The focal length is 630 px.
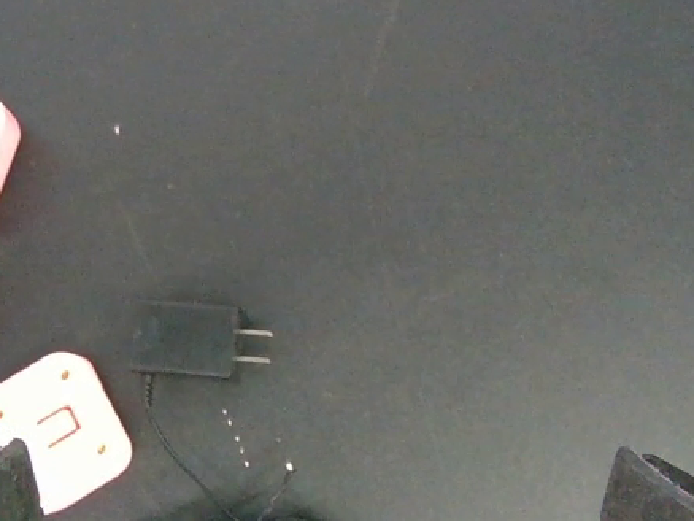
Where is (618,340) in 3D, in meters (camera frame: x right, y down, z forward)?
(0.131, 0.039, 0.305)

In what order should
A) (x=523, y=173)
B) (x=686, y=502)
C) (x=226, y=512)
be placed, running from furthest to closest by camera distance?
(x=523, y=173) → (x=226, y=512) → (x=686, y=502)

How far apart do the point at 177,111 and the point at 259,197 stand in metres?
0.071

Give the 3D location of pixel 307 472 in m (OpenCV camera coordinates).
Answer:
(-0.019, 0.100, 0.290)

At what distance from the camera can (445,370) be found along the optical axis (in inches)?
11.90

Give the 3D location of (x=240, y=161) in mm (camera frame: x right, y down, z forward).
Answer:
(-58, -54, 336)

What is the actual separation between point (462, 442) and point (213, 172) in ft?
0.617

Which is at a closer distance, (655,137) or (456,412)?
(456,412)

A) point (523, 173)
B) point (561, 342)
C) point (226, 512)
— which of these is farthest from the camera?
point (523, 173)

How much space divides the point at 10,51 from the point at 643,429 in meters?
0.399

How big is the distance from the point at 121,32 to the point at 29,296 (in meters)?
0.162

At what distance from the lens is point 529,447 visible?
29.2cm

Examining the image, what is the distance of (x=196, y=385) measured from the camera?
303 millimetres

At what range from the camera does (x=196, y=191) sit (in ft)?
1.087

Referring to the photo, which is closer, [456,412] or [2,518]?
[2,518]

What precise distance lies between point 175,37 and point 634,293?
28.5 cm

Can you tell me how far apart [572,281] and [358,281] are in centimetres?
10.6

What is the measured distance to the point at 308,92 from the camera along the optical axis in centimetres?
34.6

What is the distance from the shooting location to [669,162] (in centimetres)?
32.9

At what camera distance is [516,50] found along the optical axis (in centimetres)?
35.0

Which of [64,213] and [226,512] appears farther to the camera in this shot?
[64,213]

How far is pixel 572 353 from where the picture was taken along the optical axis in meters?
0.303

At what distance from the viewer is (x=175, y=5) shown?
1.196 feet
